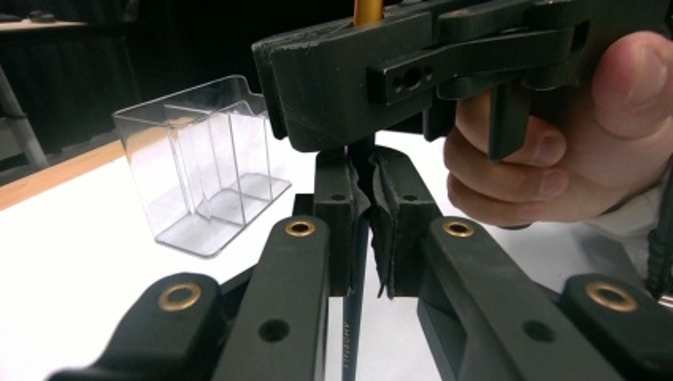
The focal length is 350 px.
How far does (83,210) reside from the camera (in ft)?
1.02

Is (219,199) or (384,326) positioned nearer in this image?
(384,326)

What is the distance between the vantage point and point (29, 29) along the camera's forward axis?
94.6 cm

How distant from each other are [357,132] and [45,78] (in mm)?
2213

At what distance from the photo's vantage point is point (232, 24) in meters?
1.01

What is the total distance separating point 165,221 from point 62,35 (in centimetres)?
113.6

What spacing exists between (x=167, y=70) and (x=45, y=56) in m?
1.00

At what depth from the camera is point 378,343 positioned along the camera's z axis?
0.19 m

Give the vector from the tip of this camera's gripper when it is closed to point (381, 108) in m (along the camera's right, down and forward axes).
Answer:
(0.002, -0.023, -0.022)

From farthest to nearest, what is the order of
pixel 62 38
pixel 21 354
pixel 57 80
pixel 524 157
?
pixel 57 80, pixel 62 38, pixel 21 354, pixel 524 157

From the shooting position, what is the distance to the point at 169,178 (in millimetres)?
231

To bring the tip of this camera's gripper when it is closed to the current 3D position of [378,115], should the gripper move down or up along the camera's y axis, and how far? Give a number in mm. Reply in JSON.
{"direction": "up", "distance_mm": 22}

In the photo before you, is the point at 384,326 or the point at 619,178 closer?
the point at 619,178

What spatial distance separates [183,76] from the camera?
1181mm

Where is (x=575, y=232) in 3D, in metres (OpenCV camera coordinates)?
(0.198, 0.035, 0.283)

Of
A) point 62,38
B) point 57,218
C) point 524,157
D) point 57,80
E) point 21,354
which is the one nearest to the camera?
point 524,157

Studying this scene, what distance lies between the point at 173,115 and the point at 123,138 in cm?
4.2

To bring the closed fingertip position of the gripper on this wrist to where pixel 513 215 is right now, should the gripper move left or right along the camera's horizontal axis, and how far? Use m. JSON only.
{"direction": "right", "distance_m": 0.069}

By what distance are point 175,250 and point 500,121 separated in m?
0.24

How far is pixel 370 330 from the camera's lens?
19.8cm

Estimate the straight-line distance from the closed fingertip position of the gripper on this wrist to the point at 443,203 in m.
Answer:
0.23

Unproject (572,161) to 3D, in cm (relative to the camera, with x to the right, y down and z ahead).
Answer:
(10.7, -1.3, 15.5)

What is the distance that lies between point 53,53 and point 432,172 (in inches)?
84.38

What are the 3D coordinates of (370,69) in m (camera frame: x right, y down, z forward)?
(0.008, -0.029, 0.082)

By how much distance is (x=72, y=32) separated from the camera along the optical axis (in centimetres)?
103.8

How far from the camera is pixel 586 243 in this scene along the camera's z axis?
0.27 m
